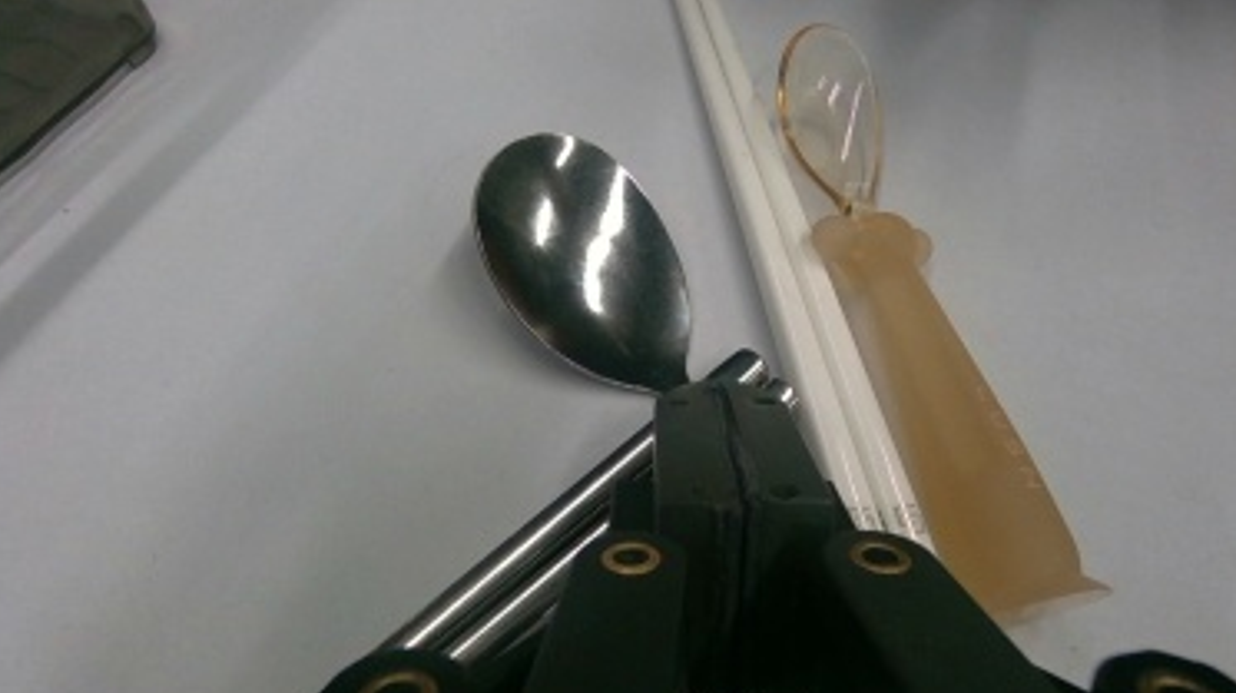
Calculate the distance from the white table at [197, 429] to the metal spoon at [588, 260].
7.3 cm

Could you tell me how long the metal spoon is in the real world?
5.2 cm

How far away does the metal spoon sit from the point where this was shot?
13.2 cm

